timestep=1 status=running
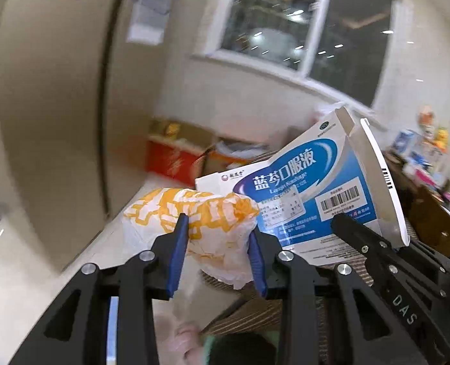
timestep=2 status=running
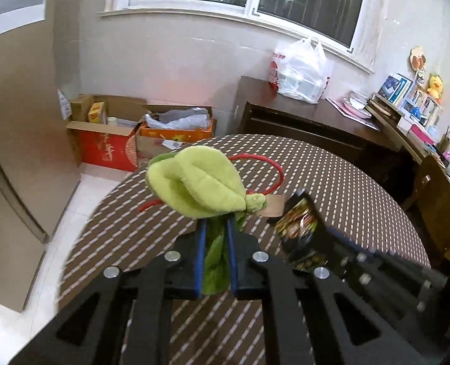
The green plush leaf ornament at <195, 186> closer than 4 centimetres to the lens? No.
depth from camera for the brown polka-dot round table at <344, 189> About 29.8 centimetres.
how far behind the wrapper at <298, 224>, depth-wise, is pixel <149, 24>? The gap is 53.8 centimetres.
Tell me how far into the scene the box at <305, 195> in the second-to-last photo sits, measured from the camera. Close to 20.2 centimetres.
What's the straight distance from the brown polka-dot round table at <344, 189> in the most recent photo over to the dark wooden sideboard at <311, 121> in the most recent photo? Around 45.5 centimetres, point to point.
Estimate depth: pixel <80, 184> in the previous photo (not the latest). Approximately 67.3 centimetres.
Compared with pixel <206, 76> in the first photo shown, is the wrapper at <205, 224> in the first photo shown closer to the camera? Yes.
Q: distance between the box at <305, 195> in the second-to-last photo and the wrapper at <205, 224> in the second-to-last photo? That's roughly 13.1 centimetres.
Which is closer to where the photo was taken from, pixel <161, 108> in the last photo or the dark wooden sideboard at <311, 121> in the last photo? The dark wooden sideboard at <311, 121> in the last photo sits closer.
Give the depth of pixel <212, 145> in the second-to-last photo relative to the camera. Its depth is about 126.1 centimetres.
